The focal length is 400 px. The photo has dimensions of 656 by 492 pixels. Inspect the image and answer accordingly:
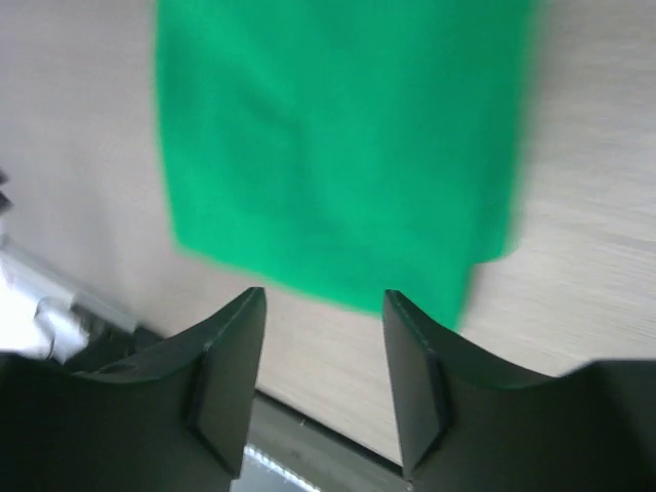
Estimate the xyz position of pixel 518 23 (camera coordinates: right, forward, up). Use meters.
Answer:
(0.084, 0.178, 0.100)

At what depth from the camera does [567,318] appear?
233mm

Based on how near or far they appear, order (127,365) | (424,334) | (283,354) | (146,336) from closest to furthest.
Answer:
(127,365), (424,334), (283,354), (146,336)

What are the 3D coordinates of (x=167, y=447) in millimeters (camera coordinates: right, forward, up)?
(-26, 63, -32)

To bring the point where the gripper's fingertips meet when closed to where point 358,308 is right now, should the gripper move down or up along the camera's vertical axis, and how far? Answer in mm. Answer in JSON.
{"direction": "down", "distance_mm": 30}

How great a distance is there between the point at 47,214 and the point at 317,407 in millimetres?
403

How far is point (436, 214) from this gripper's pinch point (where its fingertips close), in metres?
0.116

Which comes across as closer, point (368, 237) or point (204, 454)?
point (204, 454)

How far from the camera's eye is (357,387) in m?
0.360

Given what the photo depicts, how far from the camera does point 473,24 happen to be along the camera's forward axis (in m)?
0.184

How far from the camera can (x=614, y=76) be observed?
0.563 ft

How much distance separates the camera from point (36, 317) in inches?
26.97

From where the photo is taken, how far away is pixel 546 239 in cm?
21.7

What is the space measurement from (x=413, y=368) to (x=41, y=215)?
56.7cm

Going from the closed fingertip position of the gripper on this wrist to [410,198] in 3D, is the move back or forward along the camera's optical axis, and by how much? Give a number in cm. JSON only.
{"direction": "forward", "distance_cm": 9.0}

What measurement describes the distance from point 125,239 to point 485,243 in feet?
1.210

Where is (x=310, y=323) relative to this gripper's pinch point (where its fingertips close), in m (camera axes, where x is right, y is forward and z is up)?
(-0.014, 0.199, -0.049)

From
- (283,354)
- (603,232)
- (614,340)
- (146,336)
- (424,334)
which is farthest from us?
(146,336)

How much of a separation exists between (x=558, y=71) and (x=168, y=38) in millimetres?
243

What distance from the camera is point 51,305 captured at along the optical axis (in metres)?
0.623

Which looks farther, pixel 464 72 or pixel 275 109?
pixel 275 109

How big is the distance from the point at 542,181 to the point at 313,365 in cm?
25.5

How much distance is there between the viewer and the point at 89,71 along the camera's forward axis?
1.090ft

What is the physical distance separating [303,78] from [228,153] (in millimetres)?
87

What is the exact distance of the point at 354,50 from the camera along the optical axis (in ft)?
0.707

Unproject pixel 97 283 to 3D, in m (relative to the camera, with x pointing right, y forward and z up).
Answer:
(-0.301, 0.518, -0.049)
